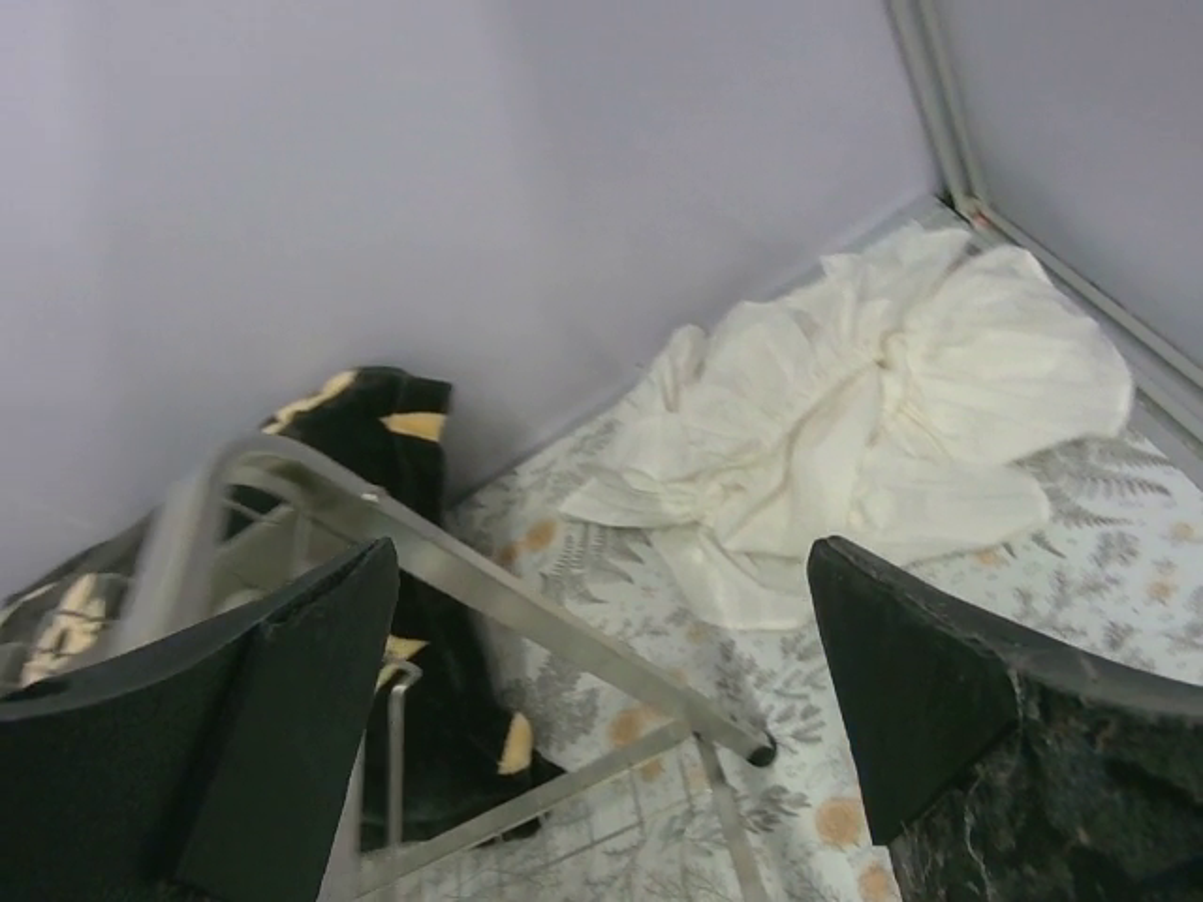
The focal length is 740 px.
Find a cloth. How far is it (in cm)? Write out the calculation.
Location: (867, 404)
Endpoints: (610, 525), (1097, 325)
Apparent size = sqrt((1097 - 610)^2 + (525 - 325)^2) = 526 px
True size ≈ 41.5 cm
Distance = focal length * true size / apparent size = 740 * 41.5 / 526 = 58.4 cm
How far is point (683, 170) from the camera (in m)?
0.677
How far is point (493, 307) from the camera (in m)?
0.736
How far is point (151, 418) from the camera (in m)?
0.745
